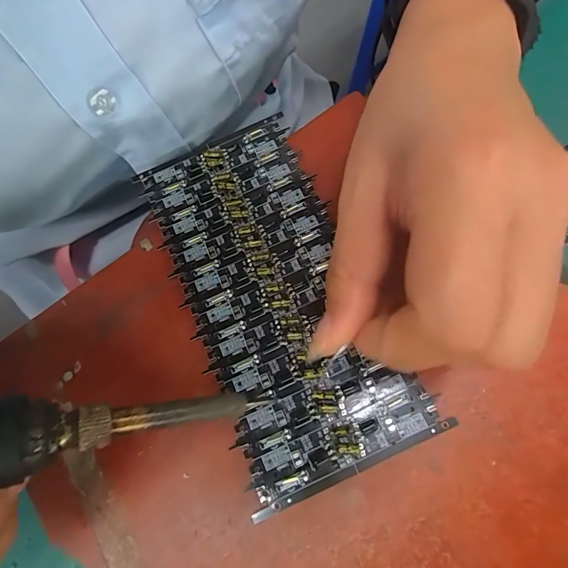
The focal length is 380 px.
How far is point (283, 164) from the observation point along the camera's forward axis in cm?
18.8

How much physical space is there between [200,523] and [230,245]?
11.4cm

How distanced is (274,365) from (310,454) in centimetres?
3.6

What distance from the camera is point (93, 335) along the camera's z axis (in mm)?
173

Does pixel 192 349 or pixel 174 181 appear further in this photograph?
pixel 174 181

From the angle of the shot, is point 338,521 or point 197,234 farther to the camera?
point 197,234

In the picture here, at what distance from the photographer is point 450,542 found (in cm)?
13.4

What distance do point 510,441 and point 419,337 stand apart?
86 mm

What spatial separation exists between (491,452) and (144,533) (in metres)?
0.134

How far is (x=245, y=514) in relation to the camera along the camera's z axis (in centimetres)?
14.3

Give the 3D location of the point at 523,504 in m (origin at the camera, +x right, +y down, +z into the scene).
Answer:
(0.085, 0.079, 0.136)

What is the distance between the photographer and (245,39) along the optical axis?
17.9cm

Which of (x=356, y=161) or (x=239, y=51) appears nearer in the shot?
(x=356, y=161)

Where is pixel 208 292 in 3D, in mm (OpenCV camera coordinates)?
(-34, 4, 172)

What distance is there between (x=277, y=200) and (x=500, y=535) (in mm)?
158

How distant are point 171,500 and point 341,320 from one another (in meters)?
0.099

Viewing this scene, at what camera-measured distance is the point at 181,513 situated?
0.483ft

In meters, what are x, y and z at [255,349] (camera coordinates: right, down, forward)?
(-0.012, 0.027, 0.161)

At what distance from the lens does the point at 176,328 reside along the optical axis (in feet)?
0.560

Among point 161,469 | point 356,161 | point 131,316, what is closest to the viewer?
point 356,161

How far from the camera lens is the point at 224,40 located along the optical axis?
0.173 metres

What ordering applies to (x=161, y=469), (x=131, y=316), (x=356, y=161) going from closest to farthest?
1. (x=356, y=161)
2. (x=161, y=469)
3. (x=131, y=316)

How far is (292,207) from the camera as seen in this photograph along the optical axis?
181mm
